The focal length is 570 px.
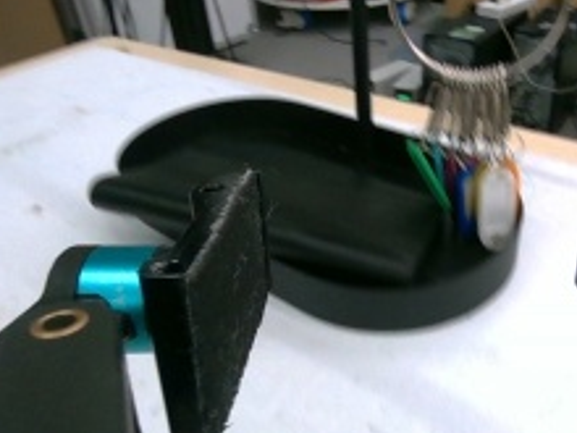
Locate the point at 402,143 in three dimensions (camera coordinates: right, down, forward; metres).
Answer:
(0.082, -0.052, 0.400)

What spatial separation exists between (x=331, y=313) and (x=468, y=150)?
118 millimetres

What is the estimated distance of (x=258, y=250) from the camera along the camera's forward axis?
11.0 cm

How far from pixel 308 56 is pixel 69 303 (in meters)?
2.669

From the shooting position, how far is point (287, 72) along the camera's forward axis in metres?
2.500

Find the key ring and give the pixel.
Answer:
[478,17]

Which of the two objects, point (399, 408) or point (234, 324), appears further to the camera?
point (399, 408)

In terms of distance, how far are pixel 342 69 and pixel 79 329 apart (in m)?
2.473

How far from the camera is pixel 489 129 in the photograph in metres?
0.303

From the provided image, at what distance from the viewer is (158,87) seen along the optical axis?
2.027ft

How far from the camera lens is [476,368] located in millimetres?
257

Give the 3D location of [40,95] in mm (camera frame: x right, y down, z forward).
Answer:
(-250, -123, 638)

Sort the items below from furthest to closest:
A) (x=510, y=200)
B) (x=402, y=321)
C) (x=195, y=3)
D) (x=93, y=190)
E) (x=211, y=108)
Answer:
(x=195, y=3) → (x=211, y=108) → (x=93, y=190) → (x=510, y=200) → (x=402, y=321)

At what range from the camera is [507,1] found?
1699 millimetres

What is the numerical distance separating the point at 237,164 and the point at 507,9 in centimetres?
151.4

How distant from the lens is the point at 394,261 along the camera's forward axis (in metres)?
0.275

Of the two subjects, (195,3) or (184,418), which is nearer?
(184,418)

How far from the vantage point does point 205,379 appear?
8.1 cm
